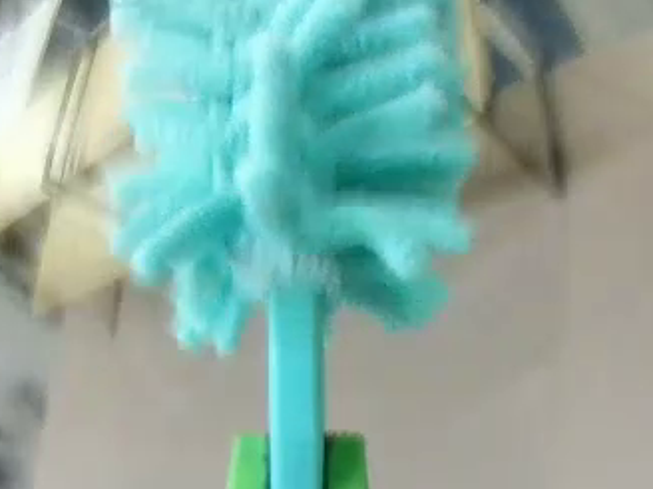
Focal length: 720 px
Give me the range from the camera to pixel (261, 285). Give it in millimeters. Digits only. 123
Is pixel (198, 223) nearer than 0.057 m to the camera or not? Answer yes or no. No
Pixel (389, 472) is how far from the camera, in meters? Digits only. 0.725
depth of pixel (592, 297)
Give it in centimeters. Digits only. 64.7
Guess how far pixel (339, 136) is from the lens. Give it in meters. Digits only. 0.120
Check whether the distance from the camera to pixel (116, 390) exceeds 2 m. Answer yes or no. No
